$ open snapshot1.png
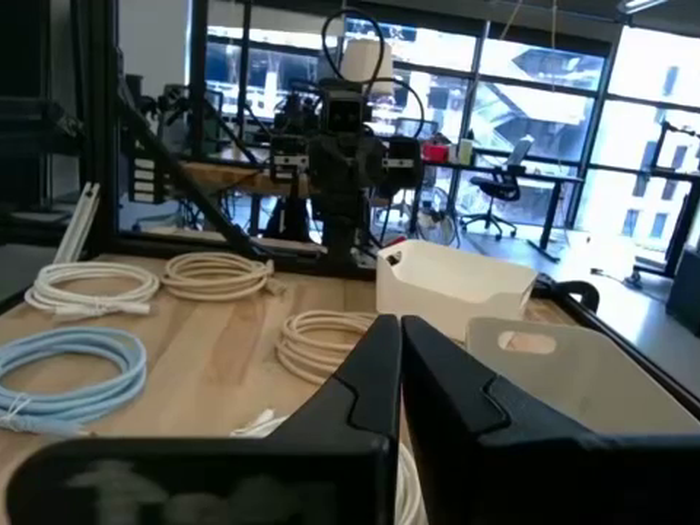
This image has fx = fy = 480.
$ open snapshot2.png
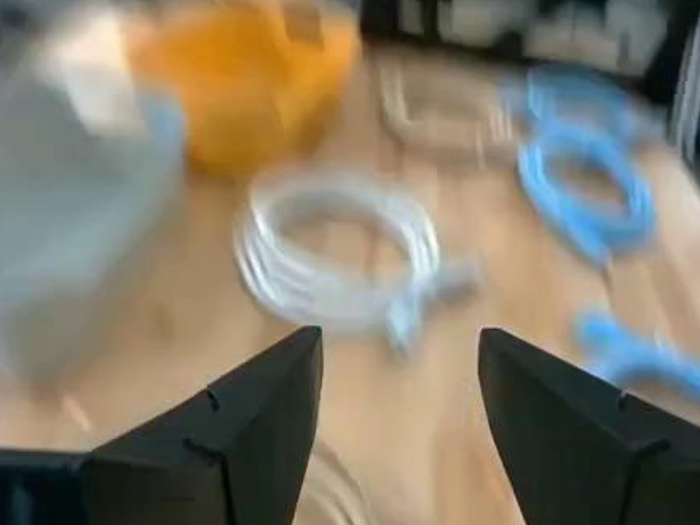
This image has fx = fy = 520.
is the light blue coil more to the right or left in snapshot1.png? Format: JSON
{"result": "left"}

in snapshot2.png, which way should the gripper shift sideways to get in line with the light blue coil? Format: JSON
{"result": "right"}

